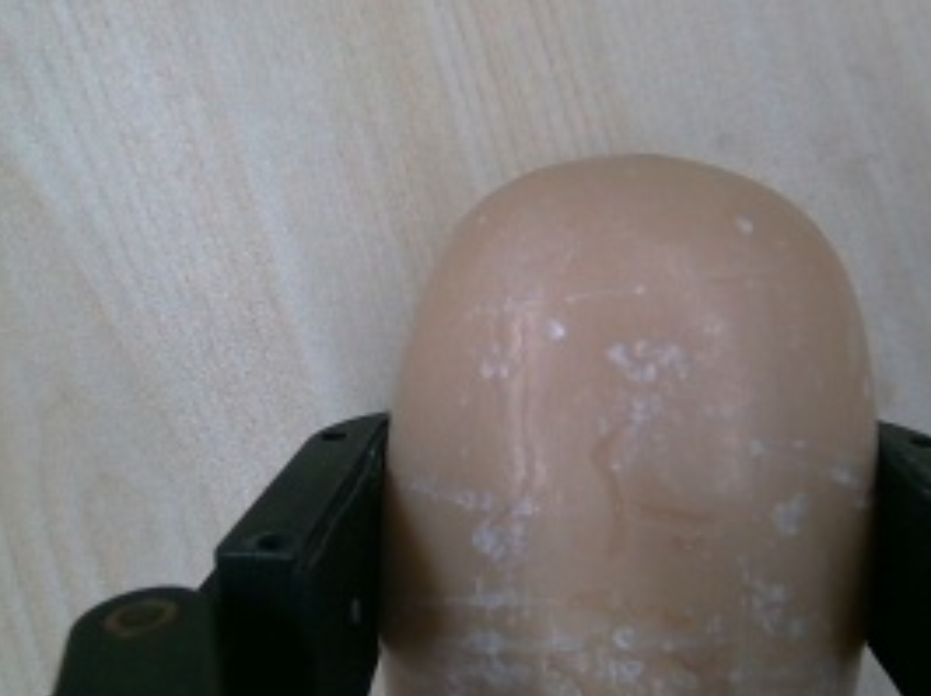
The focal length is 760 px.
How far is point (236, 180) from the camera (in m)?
0.115
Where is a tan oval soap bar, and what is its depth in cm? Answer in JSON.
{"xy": [631, 438], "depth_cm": 6.9}
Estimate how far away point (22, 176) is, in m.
0.114
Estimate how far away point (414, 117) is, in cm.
11.6
